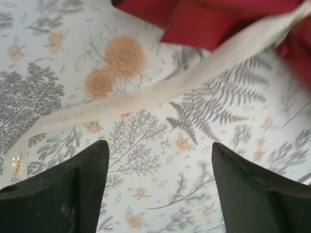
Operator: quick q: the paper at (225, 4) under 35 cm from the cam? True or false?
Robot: true
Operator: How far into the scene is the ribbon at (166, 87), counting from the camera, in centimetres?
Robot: 27 cm
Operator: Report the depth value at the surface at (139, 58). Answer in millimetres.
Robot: 263 mm
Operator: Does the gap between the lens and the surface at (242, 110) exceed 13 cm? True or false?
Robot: true
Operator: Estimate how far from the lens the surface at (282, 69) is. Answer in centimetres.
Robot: 27 cm
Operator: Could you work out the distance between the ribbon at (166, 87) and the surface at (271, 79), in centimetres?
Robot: 12 cm
